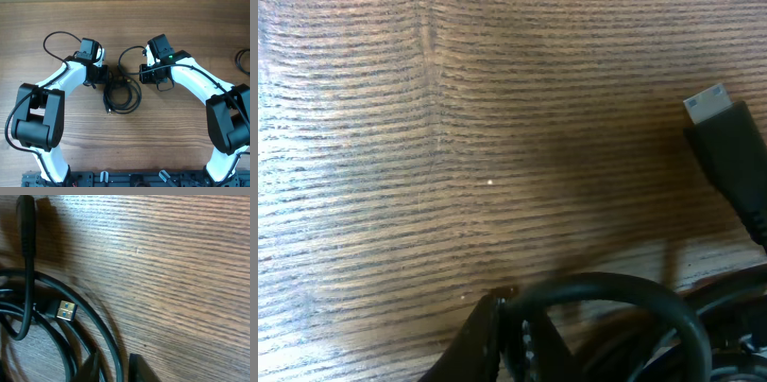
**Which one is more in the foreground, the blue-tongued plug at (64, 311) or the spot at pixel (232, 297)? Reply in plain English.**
Should be the spot at pixel (232, 297).

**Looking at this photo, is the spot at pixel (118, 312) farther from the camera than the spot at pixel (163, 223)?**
Yes.

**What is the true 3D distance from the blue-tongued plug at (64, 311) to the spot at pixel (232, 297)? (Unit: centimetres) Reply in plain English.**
About 10.7 cm, straight-line.

